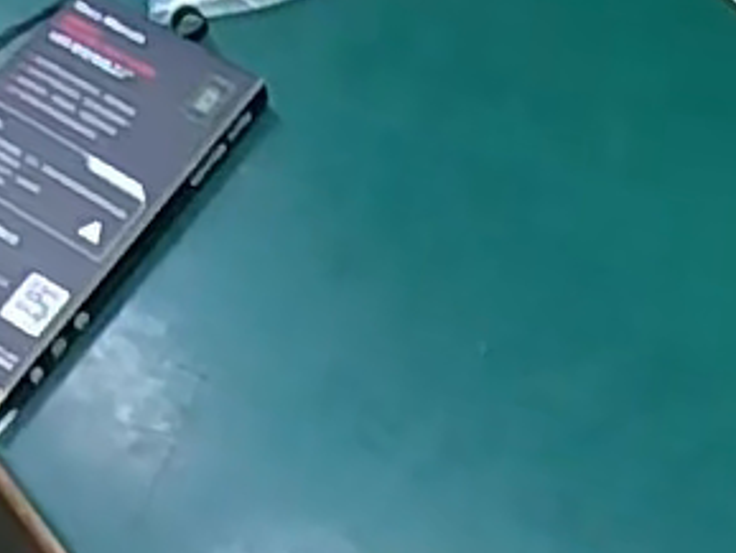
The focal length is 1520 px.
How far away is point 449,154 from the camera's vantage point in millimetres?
503

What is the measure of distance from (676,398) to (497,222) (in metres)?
0.081

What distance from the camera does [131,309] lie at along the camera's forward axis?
47.6 centimetres

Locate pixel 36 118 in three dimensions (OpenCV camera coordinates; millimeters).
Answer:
(-106, -51, 496)

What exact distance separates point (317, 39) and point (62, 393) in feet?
0.490

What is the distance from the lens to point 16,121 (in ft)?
1.625

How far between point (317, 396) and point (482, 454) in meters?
0.054

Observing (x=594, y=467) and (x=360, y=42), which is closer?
(x=594, y=467)

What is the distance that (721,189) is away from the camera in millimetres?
496

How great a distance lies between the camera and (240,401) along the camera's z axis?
1.521ft

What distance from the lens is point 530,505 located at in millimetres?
449

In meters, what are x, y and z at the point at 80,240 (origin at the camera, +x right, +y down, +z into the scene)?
(-0.089, -0.011, 0.476)

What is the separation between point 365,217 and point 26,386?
11.8cm

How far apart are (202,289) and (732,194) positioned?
0.576 ft

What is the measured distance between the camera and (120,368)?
0.467 metres

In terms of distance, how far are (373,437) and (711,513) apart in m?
0.104

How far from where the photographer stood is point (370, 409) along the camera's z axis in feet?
1.522

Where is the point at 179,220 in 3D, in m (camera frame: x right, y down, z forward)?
(-0.060, -0.018, 0.490)

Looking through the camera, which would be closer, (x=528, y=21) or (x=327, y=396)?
(x=327, y=396)

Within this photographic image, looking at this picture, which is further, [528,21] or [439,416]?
[528,21]

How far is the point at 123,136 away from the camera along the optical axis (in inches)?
19.47
